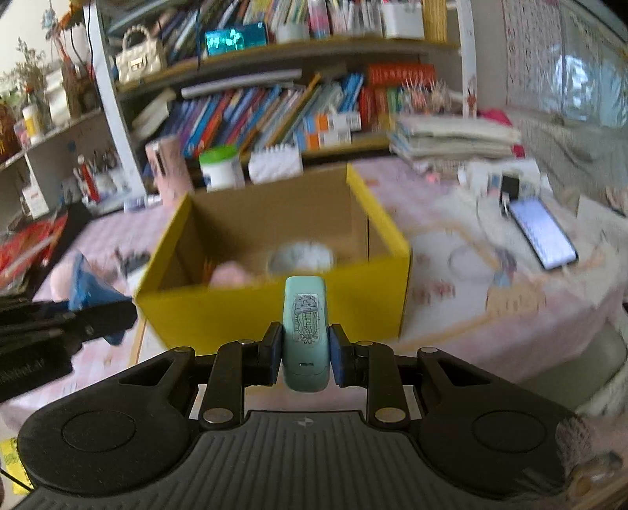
Estimate depth: the surface at column 384, row 86. A rough figure will do.

Roughly 29 inches.

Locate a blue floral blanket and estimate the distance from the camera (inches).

I don't see any blue floral blanket in this image.

